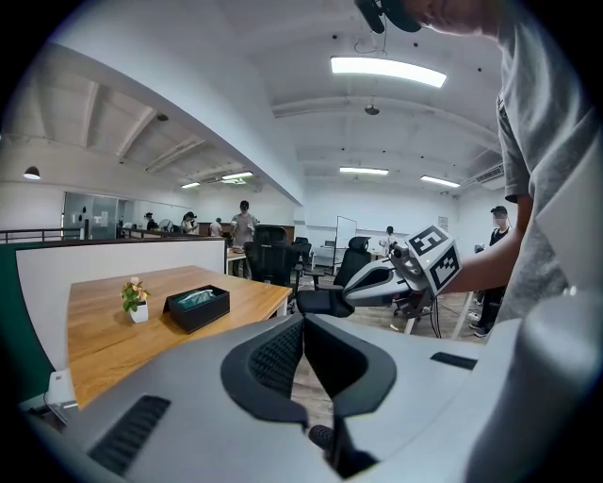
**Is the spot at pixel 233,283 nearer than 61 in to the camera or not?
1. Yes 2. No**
1

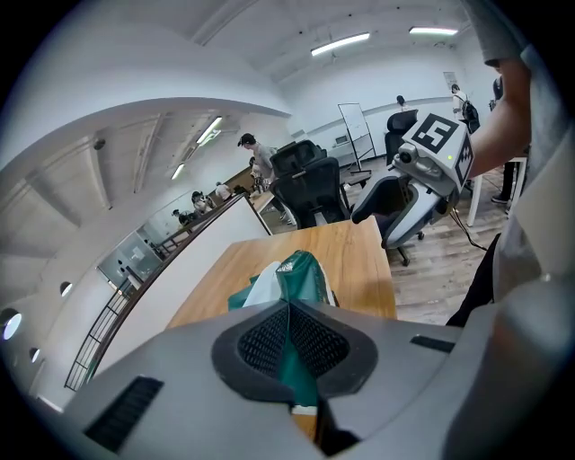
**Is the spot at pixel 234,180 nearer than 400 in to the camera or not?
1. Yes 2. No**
1

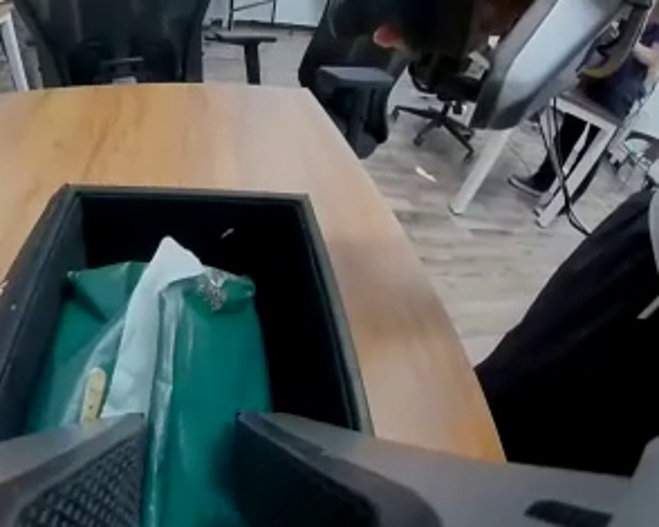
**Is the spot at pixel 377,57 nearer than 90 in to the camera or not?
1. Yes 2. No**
1

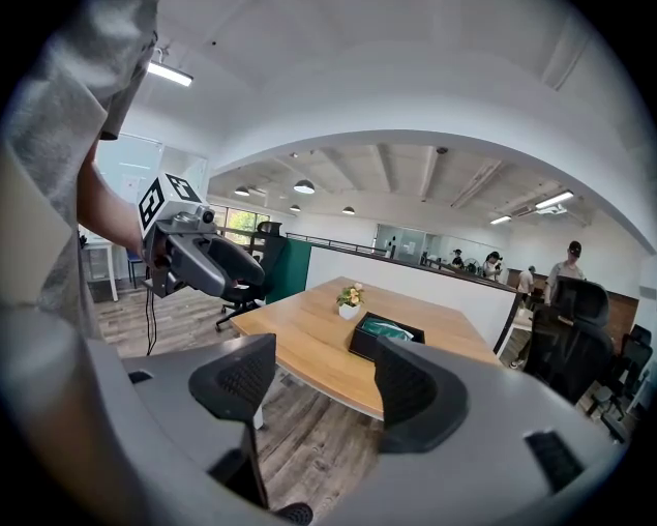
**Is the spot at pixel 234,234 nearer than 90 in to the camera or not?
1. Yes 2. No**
2

